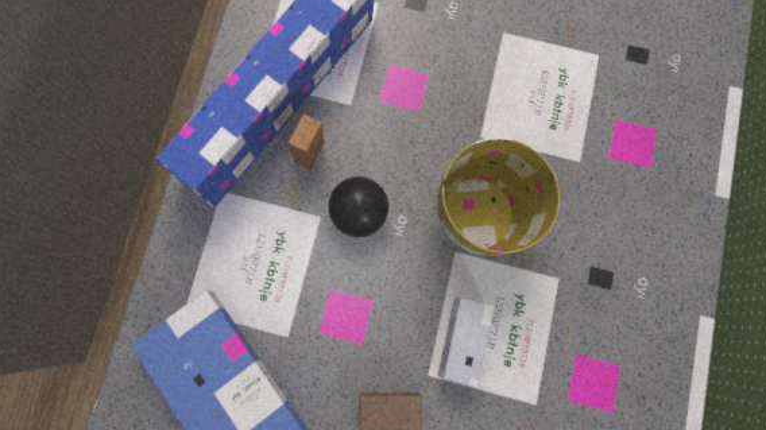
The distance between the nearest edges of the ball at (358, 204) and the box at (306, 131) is 3.4 centimeters.
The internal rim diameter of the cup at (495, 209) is 9.3 centimeters.
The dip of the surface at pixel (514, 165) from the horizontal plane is 84 degrees.
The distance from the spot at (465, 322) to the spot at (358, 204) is 14.1 centimeters.
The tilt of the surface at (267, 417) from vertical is 90 degrees.
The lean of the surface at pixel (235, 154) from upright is 1 degree.
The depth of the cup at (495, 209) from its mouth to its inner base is 10.4 centimeters.
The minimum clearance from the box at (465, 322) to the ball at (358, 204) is 9.4 centimeters.
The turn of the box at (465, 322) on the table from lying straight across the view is 76 degrees.
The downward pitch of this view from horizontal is 81 degrees.
